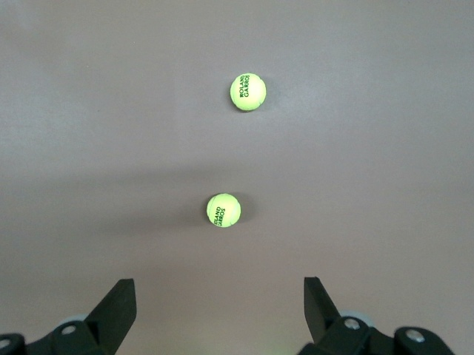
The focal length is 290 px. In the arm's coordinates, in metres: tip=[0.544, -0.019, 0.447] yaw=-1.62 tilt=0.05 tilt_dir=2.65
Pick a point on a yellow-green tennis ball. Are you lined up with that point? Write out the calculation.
Yellow-green tennis ball: at (247, 88)
Spot straight below the gripper: (235, 173)
Error right in the image: about 0.027 m
Error up in the image: about 0.165 m
Image right, in the arm's axes = (cos(yaw), sin(yaw)) = (cos(-1.62), sin(-1.62)) = (-0.049, -0.999)
Image up, in the arm's axes = (-sin(yaw), cos(yaw)) = (0.999, -0.049)
Move = error right * image right + error up * image up = 0.027 * (-0.049, -0.999) + 0.165 * (0.999, -0.049) = (0.164, -0.035) m
New position = tip + move = (0.544, -0.019) + (0.164, -0.035) = (0.708, -0.054) m
Distance to move = sqrt(0.164^2 + (-0.035)^2) = 0.168 m
Lined up (within 0.02 m)? 0.168 >= 0.02, so no
